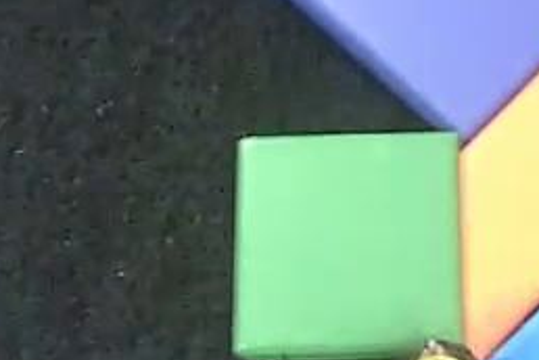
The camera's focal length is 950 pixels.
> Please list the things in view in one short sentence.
A green square, a purple piece, a yellow-orange piece and part of a blue piece are visible on a dark textured surface.
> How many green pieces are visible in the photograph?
One piece
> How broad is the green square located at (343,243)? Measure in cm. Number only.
3.4
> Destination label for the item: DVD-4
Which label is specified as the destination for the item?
DVD-4
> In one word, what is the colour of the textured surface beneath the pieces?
Black
